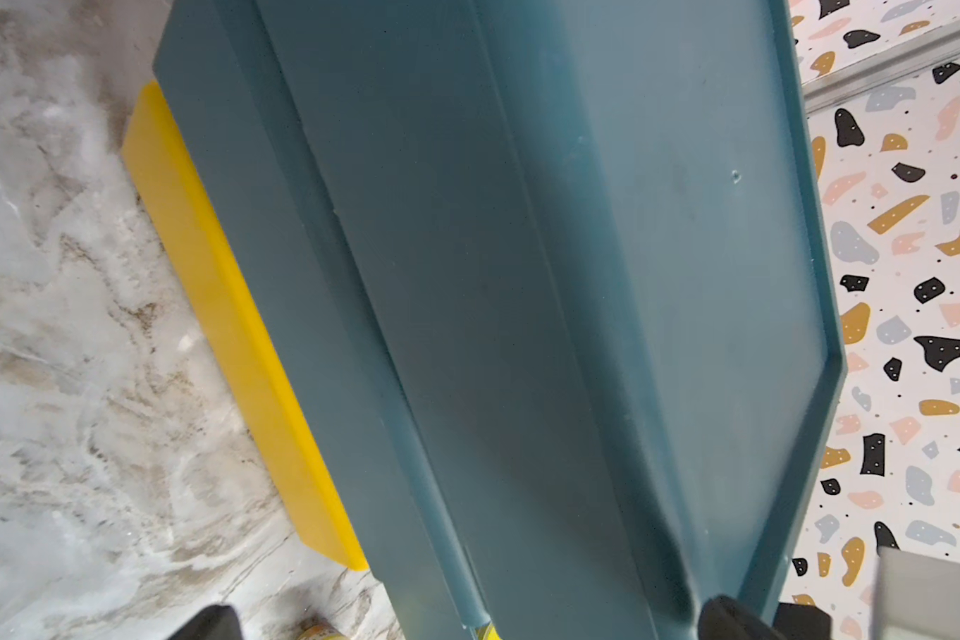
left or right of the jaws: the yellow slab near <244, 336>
Left.
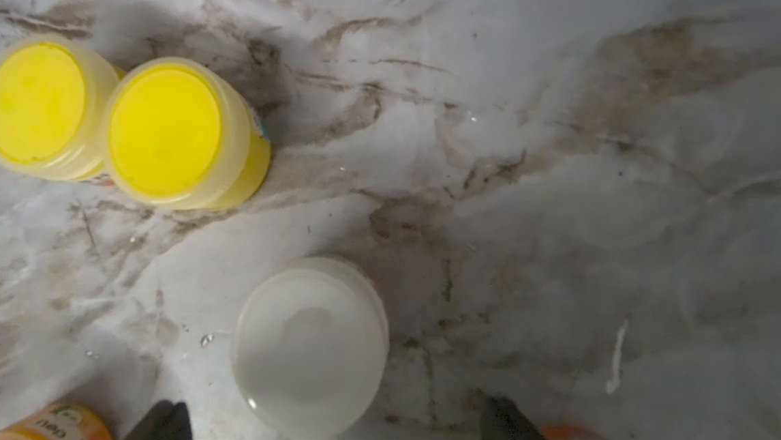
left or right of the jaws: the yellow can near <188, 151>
Left.
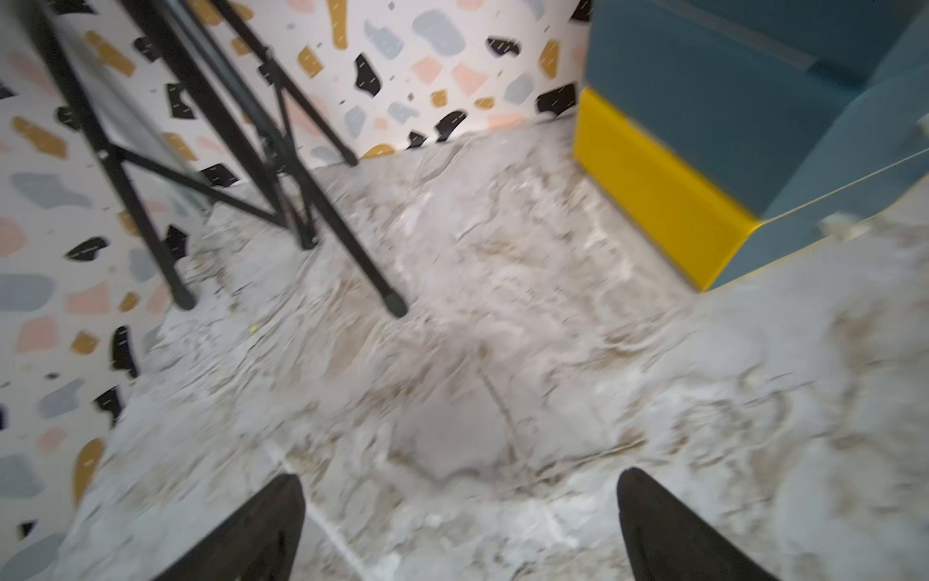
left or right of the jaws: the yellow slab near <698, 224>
Right.
